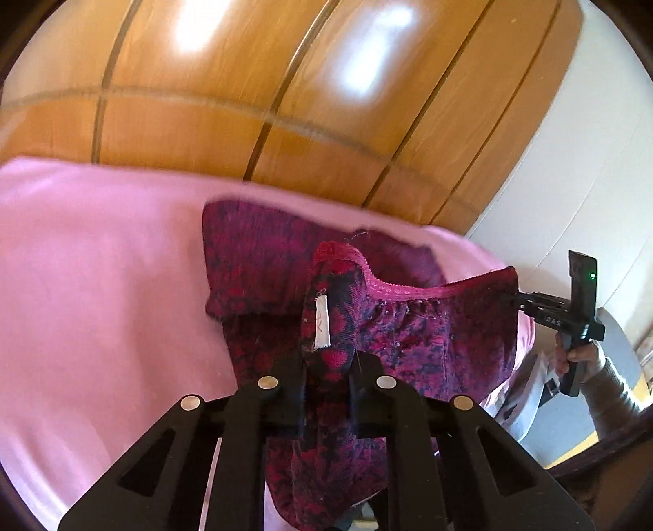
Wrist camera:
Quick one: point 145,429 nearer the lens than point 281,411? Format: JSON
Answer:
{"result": false}
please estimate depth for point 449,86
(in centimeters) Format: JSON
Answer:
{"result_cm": 51.2}
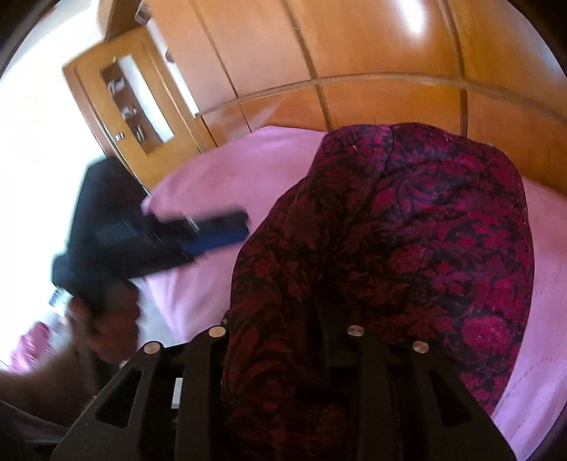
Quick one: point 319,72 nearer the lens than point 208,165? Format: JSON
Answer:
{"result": true}
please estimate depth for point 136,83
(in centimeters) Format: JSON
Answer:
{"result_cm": 132.4}
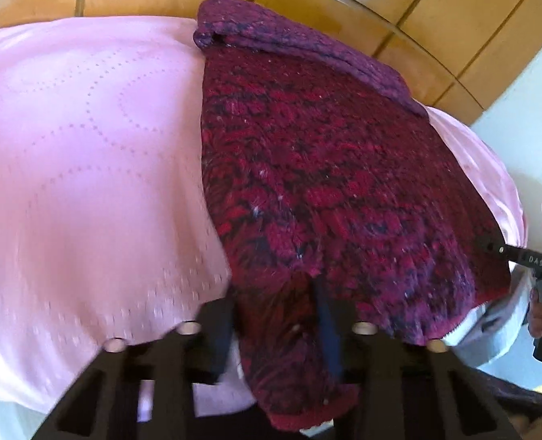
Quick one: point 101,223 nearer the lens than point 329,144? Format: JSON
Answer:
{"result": true}
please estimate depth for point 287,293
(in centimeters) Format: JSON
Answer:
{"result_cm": 9.9}
